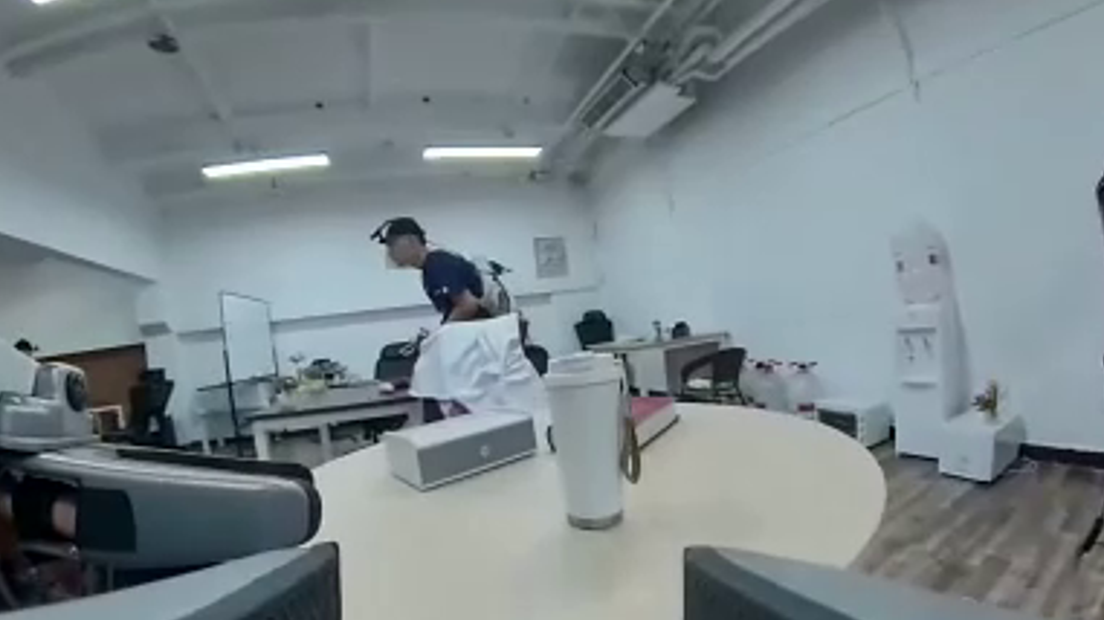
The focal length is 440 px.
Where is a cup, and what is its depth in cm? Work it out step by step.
Position in the image: (589, 441)
Opposite edges: (555, 444), (627, 436)
Span in the image = sqrt((627 - 555)^2 + (444 - 436)^2) = 72 px
Physical span: about 8.1 cm
Distance = focal length * physical span / span in the image = 440 * 8.1 / 72 = 49.5 cm
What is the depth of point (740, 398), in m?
3.157
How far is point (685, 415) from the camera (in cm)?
95.9
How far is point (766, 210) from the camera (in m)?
3.164
